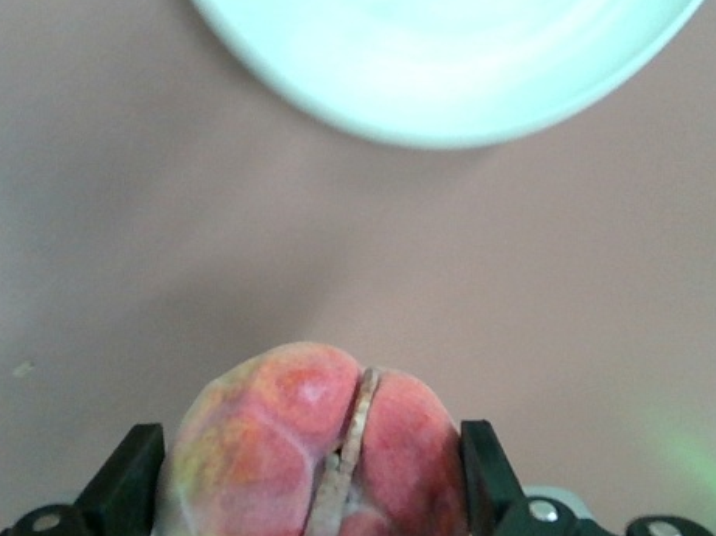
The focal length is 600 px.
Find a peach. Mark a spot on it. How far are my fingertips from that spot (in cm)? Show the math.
Where the fingertips would meet: at (312, 440), depth ~ 16.4 cm
Peach: at (311, 476), depth ~ 11.8 cm
Forward = object depth - fingertip depth = 11.8 - 16.4 = -4.6 cm
Right of the fingertips ~ 0.3 cm
Down from the fingertips ~ -0.9 cm
Total distance = sqrt(forward**2 + right**2 + down**2) = sqrt((-4.6)**2 + 0.3**2 + (-0.9)**2) = 4.7 cm
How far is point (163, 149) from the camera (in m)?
0.231
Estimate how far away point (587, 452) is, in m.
0.403
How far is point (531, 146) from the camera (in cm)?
27.4
